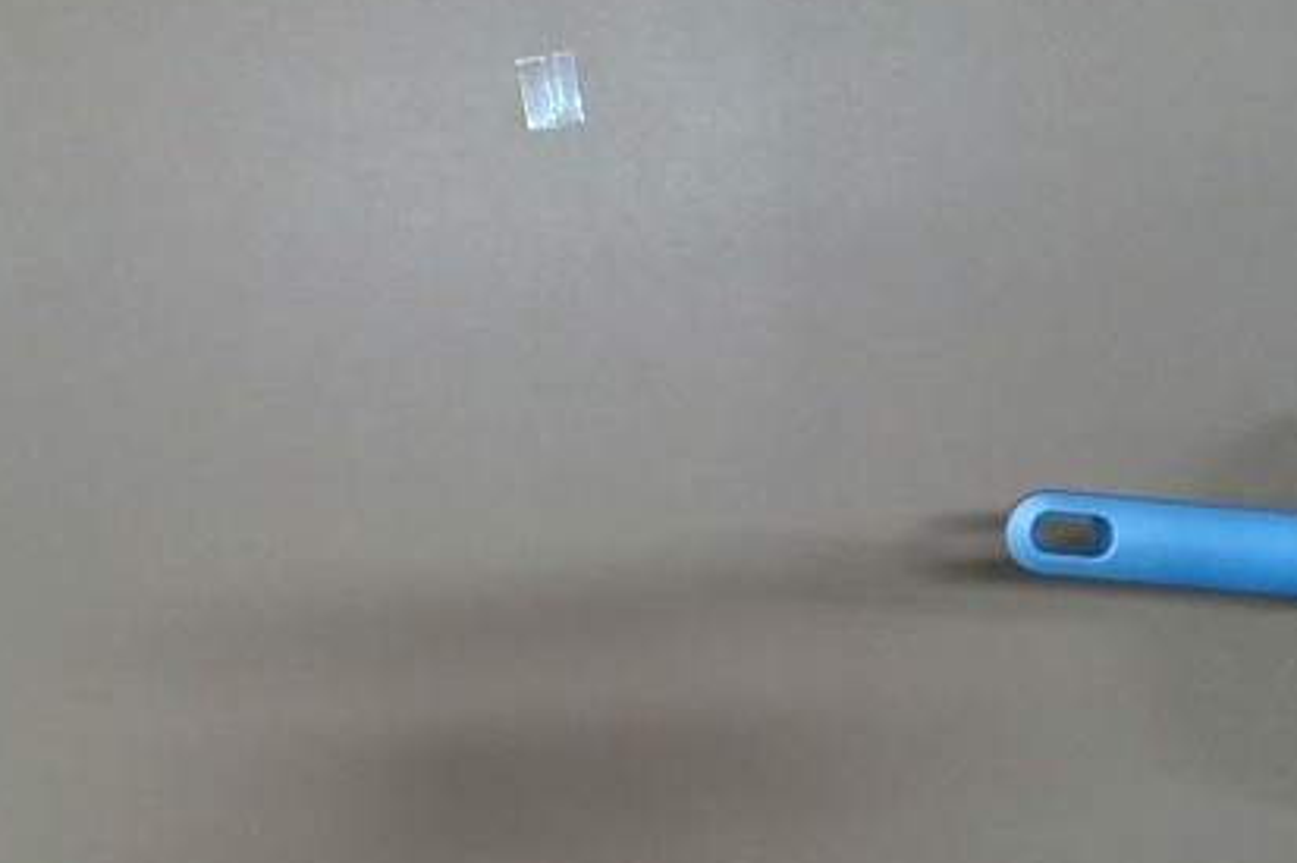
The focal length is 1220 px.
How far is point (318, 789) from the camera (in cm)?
56.0
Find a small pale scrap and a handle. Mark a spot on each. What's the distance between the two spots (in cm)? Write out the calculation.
Small pale scrap: pixel (554, 105), depth ~ 50.5 cm
Handle: pixel (1125, 538), depth ~ 43.5 cm
Gap across the image ~ 26.9 cm
Depth gap = 50.5 - 43.5 = 7.0 cm
Distance = sqrt(gap across the image**2 + depth gap**2) = sqrt(26.9**2 + 7.0**2) = 27.8 cm
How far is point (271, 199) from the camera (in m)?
0.518
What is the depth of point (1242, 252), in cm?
49.8
